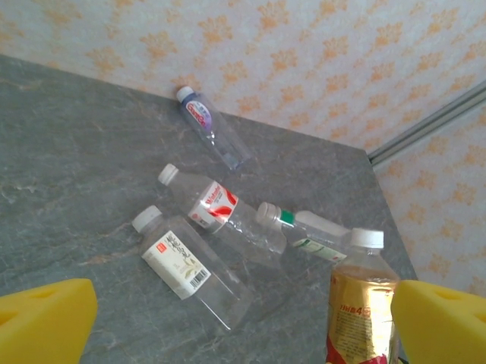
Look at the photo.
How far ahead of the fingertips, along the gripper's axis, is the white-capped bottle seen at <172, 248>?
1) 12 centimetres 2) 100 centimetres 3) 24 centimetres 4) 49 centimetres
3)
Is the white-capped bottle seen at <172, 248> to your left, gripper-wise?
1) No 2) Yes
2)
How far away is the white cap seen at <150, 212> from the hand's fingertips?
1) 9 centimetres 2) 21 centimetres 3) 33 centimetres 4) 14 centimetres
3)
